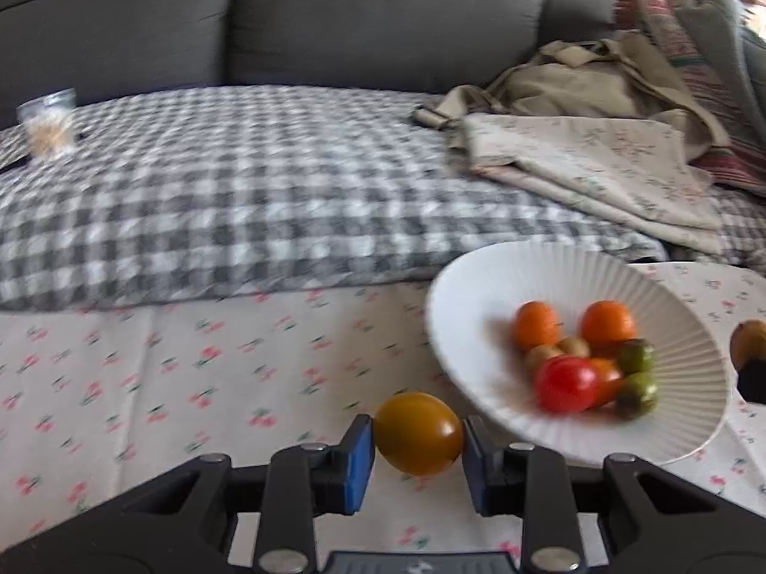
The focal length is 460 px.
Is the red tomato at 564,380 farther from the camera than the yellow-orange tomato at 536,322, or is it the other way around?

the yellow-orange tomato

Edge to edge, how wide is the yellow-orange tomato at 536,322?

3.3 cm

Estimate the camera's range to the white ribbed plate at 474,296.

32.6 cm

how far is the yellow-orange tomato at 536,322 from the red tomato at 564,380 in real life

6.0 cm

